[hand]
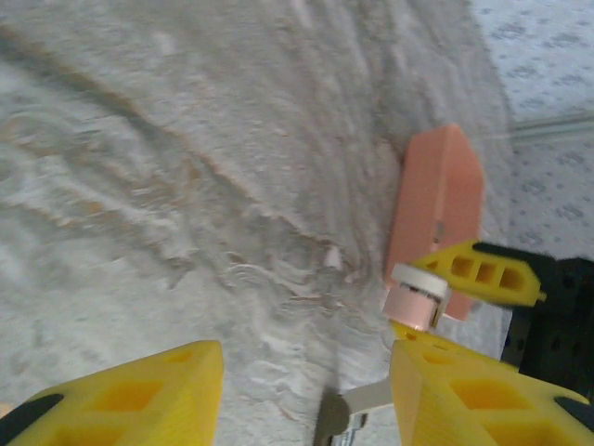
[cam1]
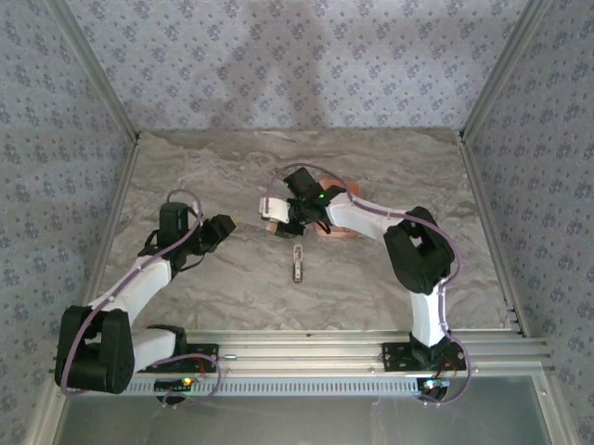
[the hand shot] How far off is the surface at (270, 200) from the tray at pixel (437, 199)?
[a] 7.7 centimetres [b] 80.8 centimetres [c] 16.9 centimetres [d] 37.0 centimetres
c
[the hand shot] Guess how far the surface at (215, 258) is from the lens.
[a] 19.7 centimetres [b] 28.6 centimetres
a
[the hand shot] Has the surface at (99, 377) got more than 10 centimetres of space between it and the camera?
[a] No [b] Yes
a
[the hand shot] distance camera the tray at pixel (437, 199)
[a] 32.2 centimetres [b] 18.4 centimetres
a
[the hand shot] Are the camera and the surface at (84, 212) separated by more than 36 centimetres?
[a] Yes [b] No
b
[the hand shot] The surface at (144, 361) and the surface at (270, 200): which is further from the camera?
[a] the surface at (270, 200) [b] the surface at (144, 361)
a
